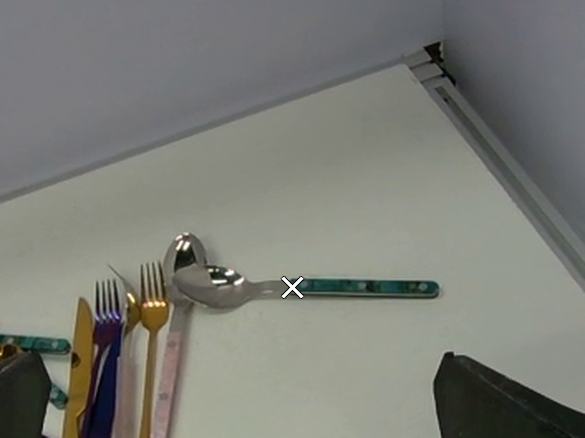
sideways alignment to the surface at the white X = 0.043 m right.
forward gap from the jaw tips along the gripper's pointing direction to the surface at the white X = 0.256 m.
